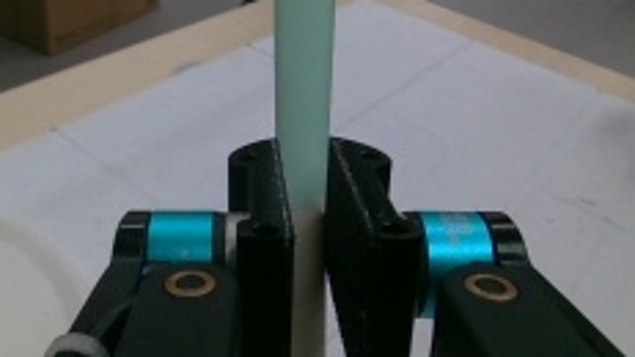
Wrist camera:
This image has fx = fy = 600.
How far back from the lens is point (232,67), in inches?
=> It's roughly 19.5 inches from the lens.
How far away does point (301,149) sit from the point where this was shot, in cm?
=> That's 9.5 centimetres.
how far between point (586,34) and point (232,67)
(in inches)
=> 92.6 inches
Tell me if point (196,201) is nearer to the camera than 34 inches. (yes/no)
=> yes
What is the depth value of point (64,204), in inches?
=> Maybe 13.0 inches.
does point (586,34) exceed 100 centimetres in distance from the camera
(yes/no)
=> yes
